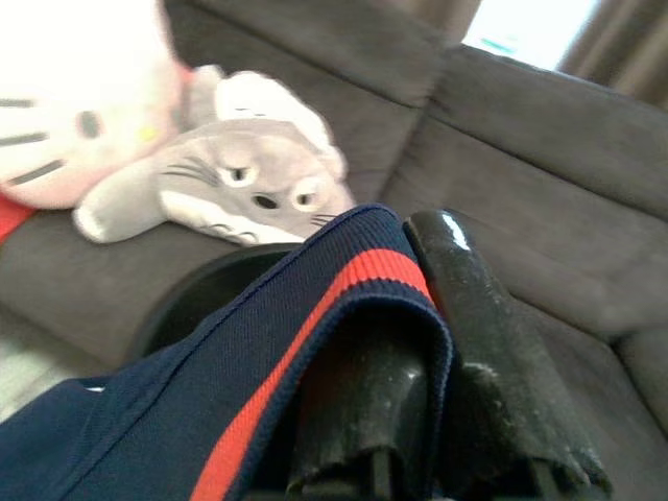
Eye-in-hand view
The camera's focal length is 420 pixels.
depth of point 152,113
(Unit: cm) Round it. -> 72cm
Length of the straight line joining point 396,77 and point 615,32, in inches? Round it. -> 23in
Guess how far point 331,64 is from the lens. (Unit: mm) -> 964mm
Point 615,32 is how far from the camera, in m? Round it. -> 1.06m
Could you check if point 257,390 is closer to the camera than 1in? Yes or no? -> No
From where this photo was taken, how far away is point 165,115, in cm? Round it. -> 75cm
